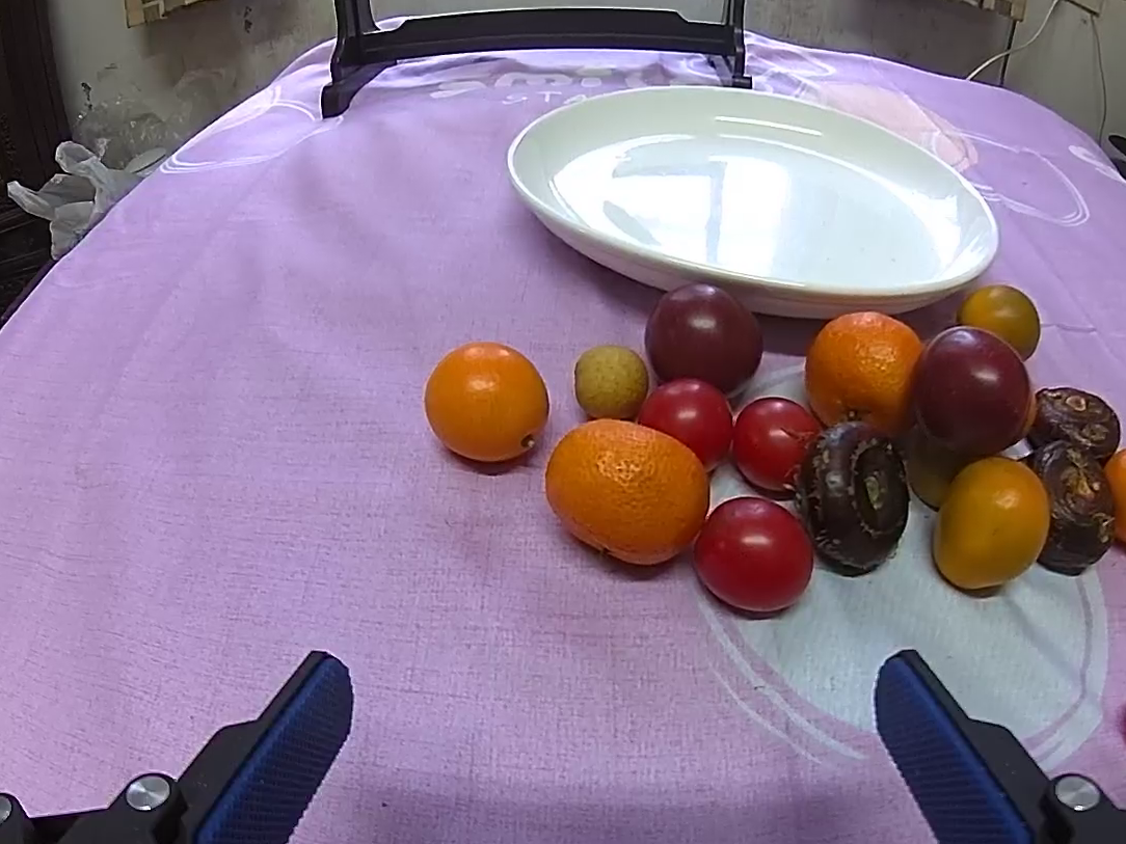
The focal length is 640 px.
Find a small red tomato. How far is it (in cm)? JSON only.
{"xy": [751, 553], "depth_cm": 16.0}
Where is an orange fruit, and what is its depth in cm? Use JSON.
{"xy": [623, 488], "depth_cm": 15.9}
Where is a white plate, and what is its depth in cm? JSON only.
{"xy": [803, 207], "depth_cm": 31.3}
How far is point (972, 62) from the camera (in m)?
0.891
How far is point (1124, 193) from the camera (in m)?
0.408
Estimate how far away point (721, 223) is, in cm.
29.8
